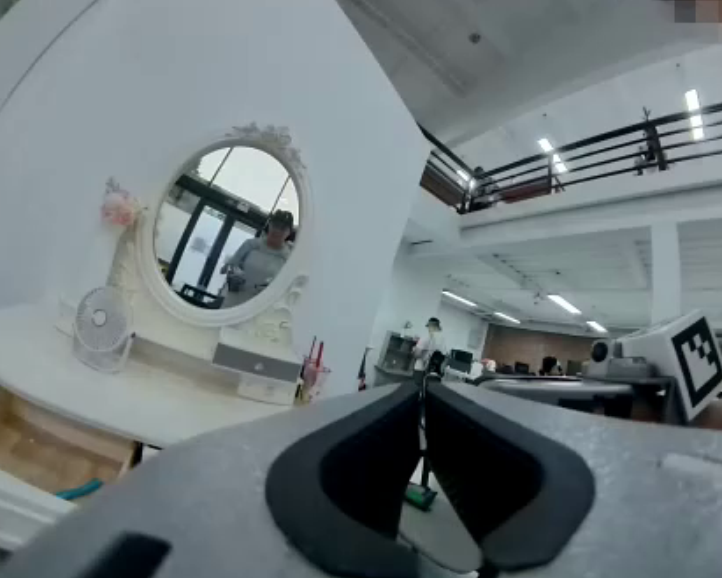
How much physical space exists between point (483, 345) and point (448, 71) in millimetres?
5553

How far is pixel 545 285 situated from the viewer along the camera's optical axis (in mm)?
4134

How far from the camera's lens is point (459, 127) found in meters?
4.047

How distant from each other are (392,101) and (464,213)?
2814mm

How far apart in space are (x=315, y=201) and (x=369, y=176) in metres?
0.279

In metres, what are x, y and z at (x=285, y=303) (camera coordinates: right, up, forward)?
(-0.261, -0.050, 0.936)

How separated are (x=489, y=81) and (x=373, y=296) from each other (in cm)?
508.7

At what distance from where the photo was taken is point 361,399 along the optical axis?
0.096 m

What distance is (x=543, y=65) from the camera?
8.578 ft

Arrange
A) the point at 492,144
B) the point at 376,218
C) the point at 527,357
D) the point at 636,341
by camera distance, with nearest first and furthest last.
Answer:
the point at 636,341, the point at 376,218, the point at 492,144, the point at 527,357

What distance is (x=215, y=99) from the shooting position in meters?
0.756

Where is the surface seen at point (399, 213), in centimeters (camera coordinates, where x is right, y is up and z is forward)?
(17.0, 34.6, 117.4)

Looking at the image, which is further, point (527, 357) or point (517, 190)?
point (527, 357)

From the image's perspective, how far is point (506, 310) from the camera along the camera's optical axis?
4746mm

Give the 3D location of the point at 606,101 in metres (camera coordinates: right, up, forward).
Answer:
(3.650, 2.870, 2.321)

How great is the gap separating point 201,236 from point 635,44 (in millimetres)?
4990

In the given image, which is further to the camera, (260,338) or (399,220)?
(399,220)

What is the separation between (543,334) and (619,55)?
5.248 metres

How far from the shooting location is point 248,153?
2.856ft

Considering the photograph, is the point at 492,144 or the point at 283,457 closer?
the point at 283,457

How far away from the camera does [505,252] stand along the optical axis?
124.95 inches

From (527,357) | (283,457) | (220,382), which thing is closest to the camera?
(283,457)

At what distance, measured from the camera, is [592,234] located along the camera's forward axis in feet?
6.142
